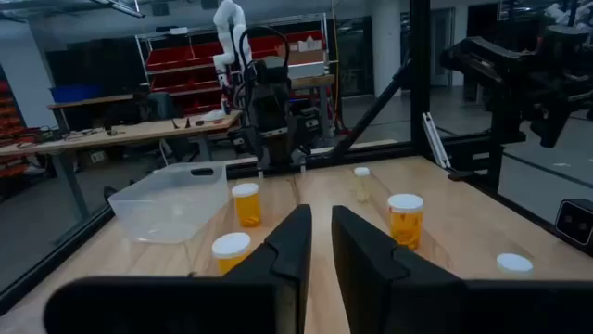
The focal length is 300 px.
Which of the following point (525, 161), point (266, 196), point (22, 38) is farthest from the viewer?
point (22, 38)

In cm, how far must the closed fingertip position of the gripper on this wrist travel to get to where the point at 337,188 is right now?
53.0

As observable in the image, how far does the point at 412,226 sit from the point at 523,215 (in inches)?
7.93

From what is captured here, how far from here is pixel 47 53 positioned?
434.6 cm

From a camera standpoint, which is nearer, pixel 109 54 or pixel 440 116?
pixel 440 116

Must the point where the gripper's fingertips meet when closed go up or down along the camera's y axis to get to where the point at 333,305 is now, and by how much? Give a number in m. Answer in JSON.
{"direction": "down", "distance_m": 0.131}

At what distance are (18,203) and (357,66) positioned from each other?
5141 millimetres

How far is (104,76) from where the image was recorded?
450.5 cm

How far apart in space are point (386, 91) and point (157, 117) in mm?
2966

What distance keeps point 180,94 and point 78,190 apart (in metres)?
2.146

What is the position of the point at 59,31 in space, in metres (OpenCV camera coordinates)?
(-3.483, -2.021, 4.326)

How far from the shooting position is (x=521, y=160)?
9.454 feet

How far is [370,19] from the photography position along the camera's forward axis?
479.6 centimetres

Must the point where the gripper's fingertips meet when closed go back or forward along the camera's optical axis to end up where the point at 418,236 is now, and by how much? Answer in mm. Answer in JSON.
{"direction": "forward", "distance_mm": 295}

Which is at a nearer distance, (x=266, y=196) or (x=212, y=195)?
(x=212, y=195)

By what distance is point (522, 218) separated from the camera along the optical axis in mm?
448

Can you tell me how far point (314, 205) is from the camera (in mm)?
569

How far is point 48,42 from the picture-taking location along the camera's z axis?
14.242 ft

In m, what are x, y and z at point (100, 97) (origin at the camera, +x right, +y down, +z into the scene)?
(-2.889, -1.048, 4.333)

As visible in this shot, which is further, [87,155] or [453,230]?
[87,155]

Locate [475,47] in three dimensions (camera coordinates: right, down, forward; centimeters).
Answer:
(38.6, -26.5, 64.7)

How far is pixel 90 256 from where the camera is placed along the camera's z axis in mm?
486

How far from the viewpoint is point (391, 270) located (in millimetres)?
62

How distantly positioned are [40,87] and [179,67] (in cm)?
200.3

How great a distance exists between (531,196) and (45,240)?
4136 millimetres

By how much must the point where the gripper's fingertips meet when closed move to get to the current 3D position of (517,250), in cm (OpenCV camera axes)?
(27.1, 8.5, 27.1)

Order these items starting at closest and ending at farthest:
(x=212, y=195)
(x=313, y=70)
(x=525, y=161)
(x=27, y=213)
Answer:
(x=212, y=195) → (x=313, y=70) → (x=525, y=161) → (x=27, y=213)
